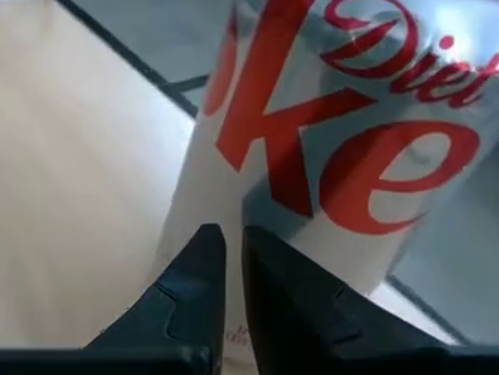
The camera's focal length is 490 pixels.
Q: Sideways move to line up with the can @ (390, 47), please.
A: 0.9 inches right
